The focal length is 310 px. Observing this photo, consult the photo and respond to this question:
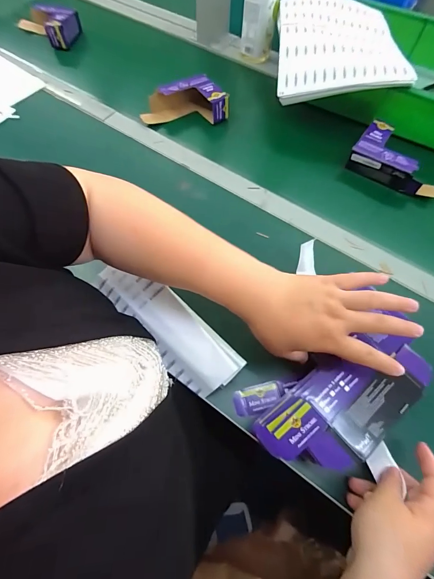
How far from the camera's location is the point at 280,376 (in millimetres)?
396

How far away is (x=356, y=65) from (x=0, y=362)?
2.113 feet

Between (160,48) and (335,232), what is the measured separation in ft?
2.294

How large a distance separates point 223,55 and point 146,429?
824 millimetres

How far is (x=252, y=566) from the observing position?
0.433 meters

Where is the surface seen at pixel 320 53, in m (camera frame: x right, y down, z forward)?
(0.181, -0.413, 0.526)

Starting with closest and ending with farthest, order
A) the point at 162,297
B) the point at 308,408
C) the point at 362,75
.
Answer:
the point at 308,408 < the point at 162,297 < the point at 362,75

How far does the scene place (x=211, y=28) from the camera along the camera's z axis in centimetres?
111.2

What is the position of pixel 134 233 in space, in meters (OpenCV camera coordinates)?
(-0.079, -0.054, 0.293)

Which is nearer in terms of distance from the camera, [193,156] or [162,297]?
[162,297]

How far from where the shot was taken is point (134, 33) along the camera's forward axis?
78.3 cm

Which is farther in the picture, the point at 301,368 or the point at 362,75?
the point at 362,75

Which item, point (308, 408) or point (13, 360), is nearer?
point (13, 360)

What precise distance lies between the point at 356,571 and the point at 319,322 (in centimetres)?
20.2

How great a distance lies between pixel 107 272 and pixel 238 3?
1.075 m

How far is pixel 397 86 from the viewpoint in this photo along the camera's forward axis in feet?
1.698

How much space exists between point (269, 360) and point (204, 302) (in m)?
0.118

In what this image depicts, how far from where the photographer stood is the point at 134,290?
15.92 inches

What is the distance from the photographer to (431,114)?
1.770ft

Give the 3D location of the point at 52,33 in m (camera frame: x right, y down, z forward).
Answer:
(-0.380, -0.592, 0.678)

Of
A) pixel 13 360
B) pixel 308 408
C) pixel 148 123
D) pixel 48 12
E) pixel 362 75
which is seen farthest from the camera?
pixel 48 12

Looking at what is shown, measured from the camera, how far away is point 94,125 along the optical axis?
602 millimetres

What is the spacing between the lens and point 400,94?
1.764 feet
